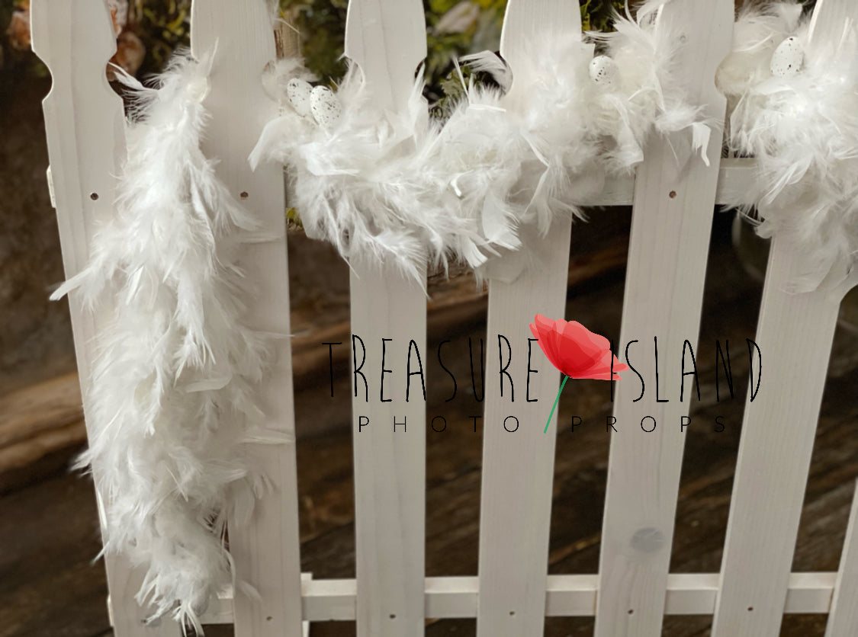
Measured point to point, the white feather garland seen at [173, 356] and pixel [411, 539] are 10.2 inches apart.
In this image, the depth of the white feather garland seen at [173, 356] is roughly 33.5 inches.
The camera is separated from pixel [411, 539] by 38.5 inches.
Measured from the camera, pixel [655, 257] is 35.4 inches away.
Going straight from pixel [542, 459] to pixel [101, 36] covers 18.1 inches.
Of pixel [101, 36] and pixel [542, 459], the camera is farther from pixel [542, 459].
